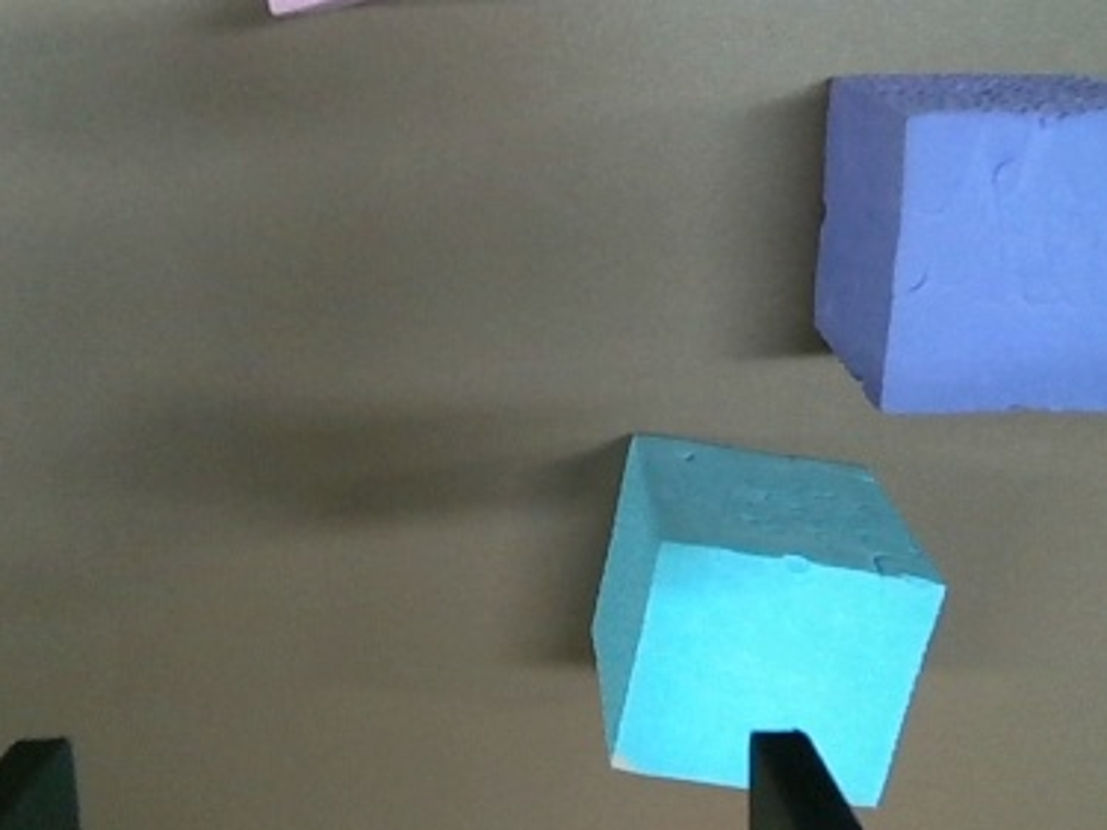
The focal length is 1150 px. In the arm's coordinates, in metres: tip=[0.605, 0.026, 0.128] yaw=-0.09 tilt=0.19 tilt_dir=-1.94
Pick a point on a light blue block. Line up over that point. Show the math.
Light blue block: pixel (766, 642)
Going straight down, the gripper lands at: (469, 417)
Error right in the picture: about 0.066 m
Error up in the picture: about -0.029 m
Picture right, in the arm's axes = (cos(yaw), sin(yaw)) = (cos(-0.09), sin(-0.09)) = (0.996, -0.090)
Picture up, in the arm's axes = (-sin(yaw), cos(yaw)) = (0.090, 0.996)
Move = error right * picture right + error up * picture up = 0.066 * (0.996, -0.090) + (-0.029) * (0.090, 0.996) = (0.063, -0.035) m
New position = tip + move = (0.605, 0.026) + (0.063, -0.035) = (0.668, -0.009) m
Distance to move = sqrt(0.063^2 + (-0.035)^2) = 0.072 m
Lined up already (within 0.02 m)? 0.072 >= 0.02, so no
